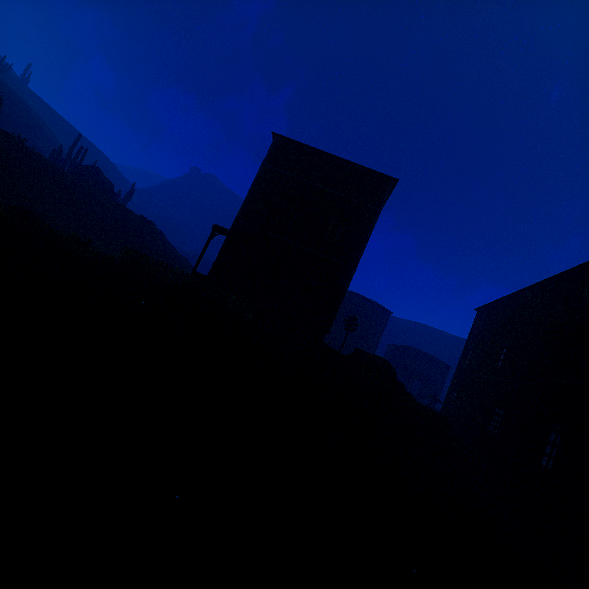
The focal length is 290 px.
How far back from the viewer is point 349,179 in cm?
1834

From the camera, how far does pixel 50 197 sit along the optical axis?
2344cm

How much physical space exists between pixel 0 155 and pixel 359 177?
2491 cm

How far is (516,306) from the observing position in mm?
19656

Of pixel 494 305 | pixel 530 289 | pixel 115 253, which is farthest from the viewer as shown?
pixel 115 253

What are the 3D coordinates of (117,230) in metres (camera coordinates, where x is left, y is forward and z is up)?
(17.24, 28.66, 6.22)

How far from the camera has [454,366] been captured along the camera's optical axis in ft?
250

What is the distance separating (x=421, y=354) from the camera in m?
46.2

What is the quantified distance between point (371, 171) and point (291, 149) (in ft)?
17.3

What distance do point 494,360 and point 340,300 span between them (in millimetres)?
11609

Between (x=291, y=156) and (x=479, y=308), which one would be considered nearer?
(x=291, y=156)

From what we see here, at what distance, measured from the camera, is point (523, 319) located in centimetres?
1808

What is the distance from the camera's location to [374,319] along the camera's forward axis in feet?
148

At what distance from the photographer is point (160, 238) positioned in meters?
35.1

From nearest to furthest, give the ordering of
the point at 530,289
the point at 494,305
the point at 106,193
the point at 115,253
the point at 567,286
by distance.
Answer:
the point at 567,286 → the point at 530,289 → the point at 494,305 → the point at 115,253 → the point at 106,193

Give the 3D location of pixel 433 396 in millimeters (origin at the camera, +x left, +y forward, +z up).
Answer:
(-15814, 33625, -11611)

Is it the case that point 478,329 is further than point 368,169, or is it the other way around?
point 478,329

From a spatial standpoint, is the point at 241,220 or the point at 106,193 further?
the point at 106,193

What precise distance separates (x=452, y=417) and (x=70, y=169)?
4581 centimetres

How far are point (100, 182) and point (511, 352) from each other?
4308 cm

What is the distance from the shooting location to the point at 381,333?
148ft

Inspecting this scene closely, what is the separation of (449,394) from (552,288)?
12791 millimetres

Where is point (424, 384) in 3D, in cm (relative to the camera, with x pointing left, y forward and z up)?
(-1944, 4397, -1340)
